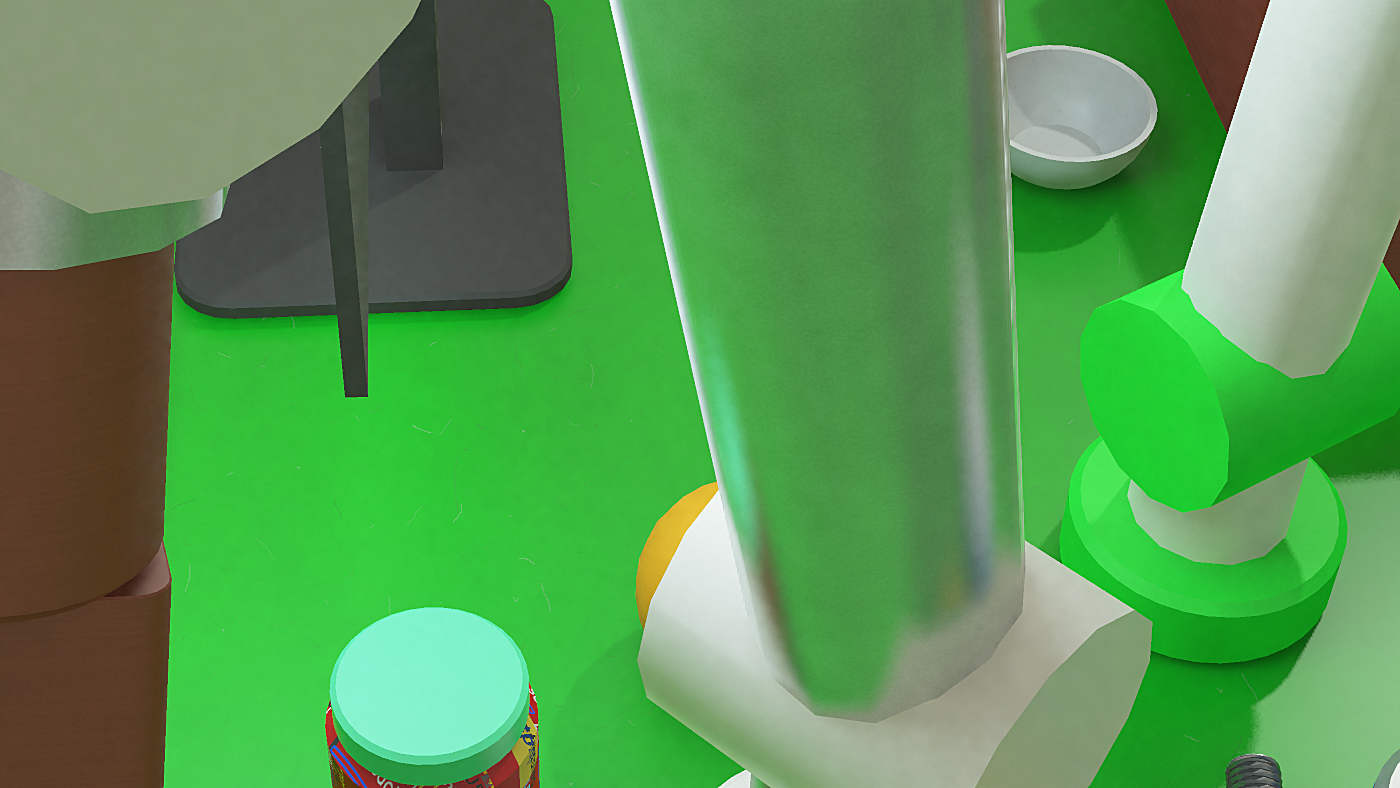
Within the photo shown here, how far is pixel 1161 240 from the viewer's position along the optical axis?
113.1 centimetres

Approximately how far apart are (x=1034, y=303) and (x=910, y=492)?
1.673 ft

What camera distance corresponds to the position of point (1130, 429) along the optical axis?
0.92 m

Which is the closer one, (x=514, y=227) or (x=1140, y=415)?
(x=1140, y=415)

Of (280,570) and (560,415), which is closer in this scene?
(280,570)

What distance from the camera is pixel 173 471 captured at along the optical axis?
101.5cm

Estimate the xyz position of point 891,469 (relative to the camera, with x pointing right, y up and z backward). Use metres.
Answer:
(0.045, -0.018, -0.594)

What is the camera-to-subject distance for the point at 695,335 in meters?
0.58

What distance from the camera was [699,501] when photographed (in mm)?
918

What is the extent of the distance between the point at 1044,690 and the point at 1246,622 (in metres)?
0.28

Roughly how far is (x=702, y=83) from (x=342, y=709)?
368mm

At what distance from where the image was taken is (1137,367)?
2.956 feet

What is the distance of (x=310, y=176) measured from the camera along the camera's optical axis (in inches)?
44.41

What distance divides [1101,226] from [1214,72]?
0.374ft

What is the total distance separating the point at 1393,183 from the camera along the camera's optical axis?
2.669 ft

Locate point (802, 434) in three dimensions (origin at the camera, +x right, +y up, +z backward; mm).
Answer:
(23, -9, -583)

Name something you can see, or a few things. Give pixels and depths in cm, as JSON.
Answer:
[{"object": "monitor", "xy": [430, 189], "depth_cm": 112.4}, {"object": "bowl", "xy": [1074, 116], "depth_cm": 117.8}]

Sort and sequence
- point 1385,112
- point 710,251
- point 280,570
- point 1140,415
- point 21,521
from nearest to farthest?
point 21,521
point 710,251
point 1385,112
point 1140,415
point 280,570
